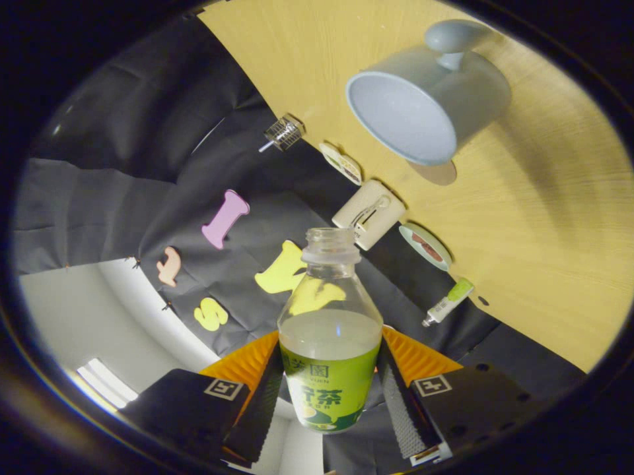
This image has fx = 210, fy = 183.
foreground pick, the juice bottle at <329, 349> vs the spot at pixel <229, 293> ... The juice bottle at <329, 349>
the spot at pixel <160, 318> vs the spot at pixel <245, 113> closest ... The spot at pixel <245, 113>
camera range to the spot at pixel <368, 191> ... 483 mm
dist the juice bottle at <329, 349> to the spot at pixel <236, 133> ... 1057 mm
